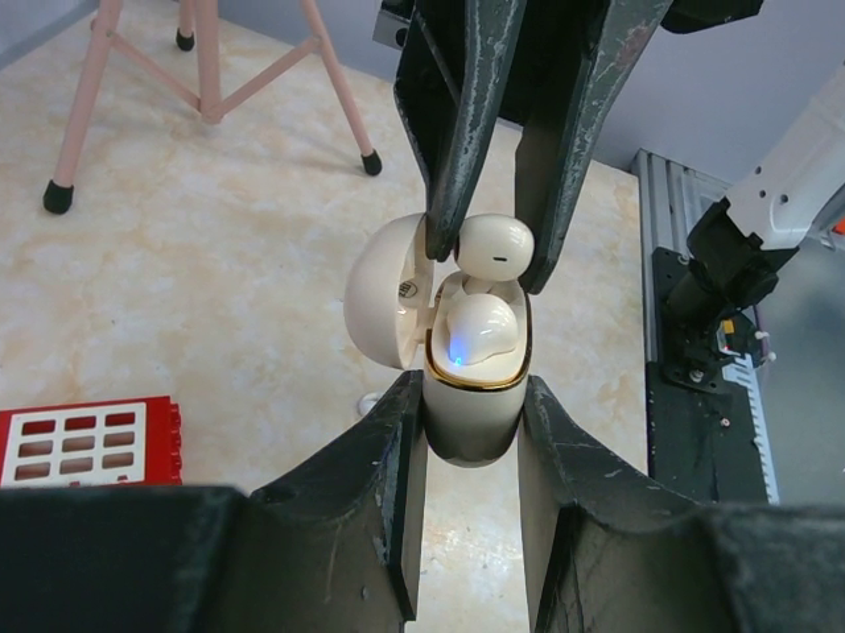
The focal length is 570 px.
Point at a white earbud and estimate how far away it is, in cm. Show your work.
Position in the image: (482, 322)
Edges: (450, 331), (518, 325)
Apparent span = √((518 - 450)² + (331 - 325)²) = 68 px
True span ≈ 1.4 cm
Distance = focal length · true span / apparent span = 570 · 1.4 / 68 = 11.7 cm
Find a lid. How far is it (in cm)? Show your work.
Position in the image: (388, 289)
Edges: (378, 363), (399, 218)
Apparent span = √((399 - 378)² + (363 - 218)²) = 147 px
True span ≈ 3.3 cm
Distance = focal length · true span / apparent span = 570 · 3.3 / 147 = 12.8 cm
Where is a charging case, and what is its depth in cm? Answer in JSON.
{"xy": [474, 394], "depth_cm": 11.3}
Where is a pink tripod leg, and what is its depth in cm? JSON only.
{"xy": [58, 194], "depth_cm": 47.1}
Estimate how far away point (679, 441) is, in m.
0.532
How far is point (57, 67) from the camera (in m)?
0.589
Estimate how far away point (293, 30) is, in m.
0.759
